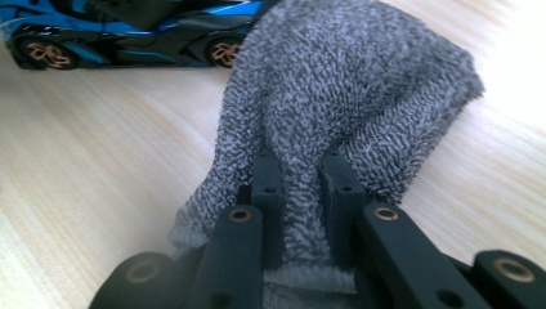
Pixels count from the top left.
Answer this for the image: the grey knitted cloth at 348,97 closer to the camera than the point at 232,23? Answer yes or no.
yes

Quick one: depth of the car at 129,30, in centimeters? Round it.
about 13 cm

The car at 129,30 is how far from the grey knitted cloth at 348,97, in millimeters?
about 108 mm

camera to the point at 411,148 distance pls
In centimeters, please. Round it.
about 9 cm

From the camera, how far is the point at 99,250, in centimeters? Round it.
about 12 cm

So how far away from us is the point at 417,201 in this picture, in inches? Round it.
about 5 in

